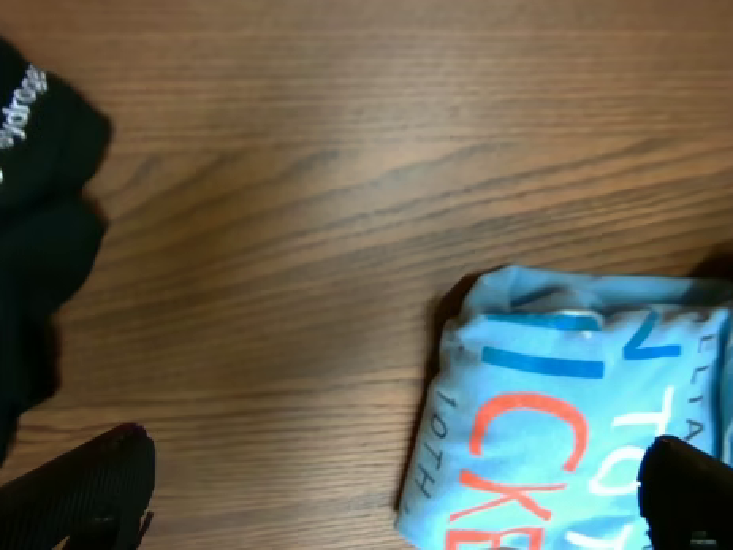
the surface at (29, 219) to the surface at (217, 400) dist: 121 mm
the surface at (334, 275) to the surface at (231, 64) dist: 113 mm
the surface at (51, 457) to the surface at (311, 164) dist: 199 mm
the surface at (334, 275) camera distance: 270 mm
the surface at (51, 457) camera distance: 271 mm
